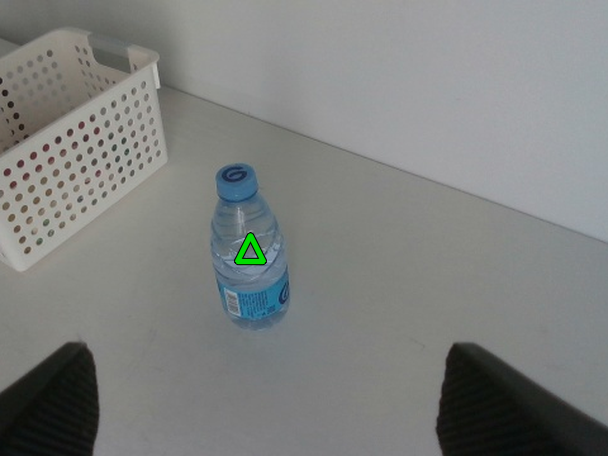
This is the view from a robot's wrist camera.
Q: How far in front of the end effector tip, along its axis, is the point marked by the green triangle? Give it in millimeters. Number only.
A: 322
